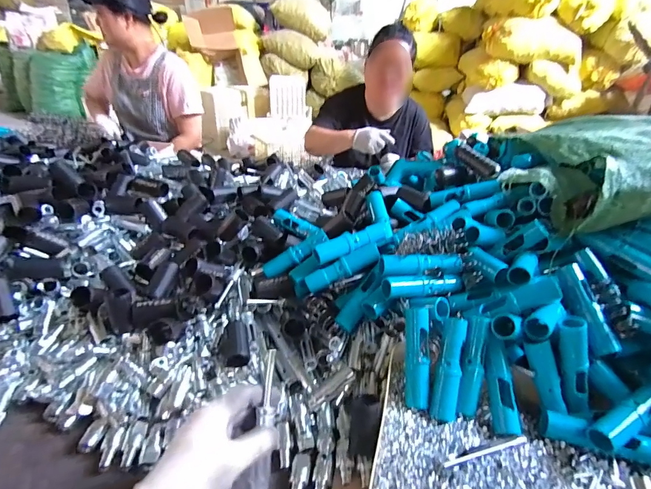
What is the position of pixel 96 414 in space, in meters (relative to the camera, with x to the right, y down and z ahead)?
(-0.287, 0.215, 0.455)

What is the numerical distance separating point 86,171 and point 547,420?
94.1 centimetres

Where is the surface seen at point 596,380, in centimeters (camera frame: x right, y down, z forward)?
(33.8, 17.0, 42.2)

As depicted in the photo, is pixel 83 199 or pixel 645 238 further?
pixel 83 199

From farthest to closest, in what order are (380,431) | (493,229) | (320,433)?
(493,229)
(320,433)
(380,431)

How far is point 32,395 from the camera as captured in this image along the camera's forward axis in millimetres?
479

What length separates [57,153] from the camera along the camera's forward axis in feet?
3.509

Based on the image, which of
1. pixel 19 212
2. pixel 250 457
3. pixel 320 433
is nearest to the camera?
pixel 250 457

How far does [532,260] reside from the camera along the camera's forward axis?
0.491 meters

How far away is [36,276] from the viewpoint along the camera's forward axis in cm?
62.0

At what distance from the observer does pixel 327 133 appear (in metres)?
1.323

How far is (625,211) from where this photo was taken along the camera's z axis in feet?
1.541

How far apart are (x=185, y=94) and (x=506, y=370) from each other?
1.578 meters

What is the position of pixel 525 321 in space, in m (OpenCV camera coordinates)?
(0.246, 0.095, 0.422)

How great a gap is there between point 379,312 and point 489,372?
157 millimetres

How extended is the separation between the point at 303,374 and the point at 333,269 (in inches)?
6.27

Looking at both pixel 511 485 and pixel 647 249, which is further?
pixel 647 249

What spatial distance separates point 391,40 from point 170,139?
100.0 centimetres

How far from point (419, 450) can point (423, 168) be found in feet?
1.832

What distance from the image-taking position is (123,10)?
1.451m

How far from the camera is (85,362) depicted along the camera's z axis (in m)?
0.501

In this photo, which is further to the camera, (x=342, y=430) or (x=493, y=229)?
(x=493, y=229)

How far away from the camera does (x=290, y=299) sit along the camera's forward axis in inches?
23.46
